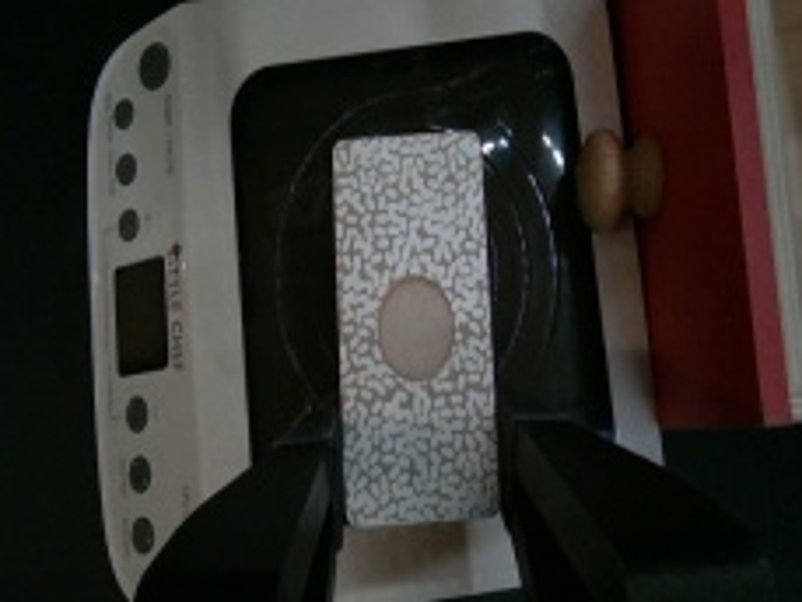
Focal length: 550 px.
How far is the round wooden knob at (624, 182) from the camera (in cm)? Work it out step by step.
Actual size ≈ 2.4 cm
Endpoints: (576, 182), (663, 182)
Size in pixels = 663 − 576 = 87 px
Distance from the camera = focal length × actual size ÷ size in pixels = 550 × 2.4 ÷ 87 = 15.2 cm
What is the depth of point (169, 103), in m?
0.187
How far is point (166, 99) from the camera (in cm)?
18.7
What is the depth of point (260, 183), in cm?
18.4
